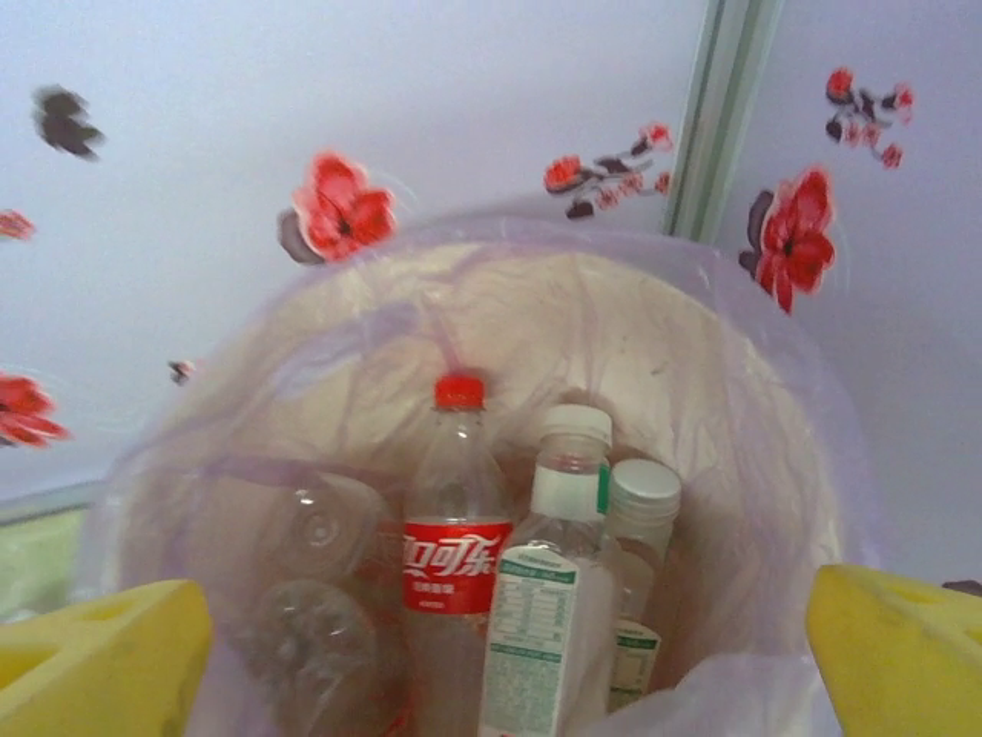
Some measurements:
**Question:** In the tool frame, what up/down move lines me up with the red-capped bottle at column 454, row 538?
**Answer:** Shift 14.1 centimeters down.

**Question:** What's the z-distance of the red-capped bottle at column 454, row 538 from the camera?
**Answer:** Close to 31.5 centimeters.

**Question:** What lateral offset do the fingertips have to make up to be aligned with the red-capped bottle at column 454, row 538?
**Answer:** Just about 2.3 centimeters to the left.

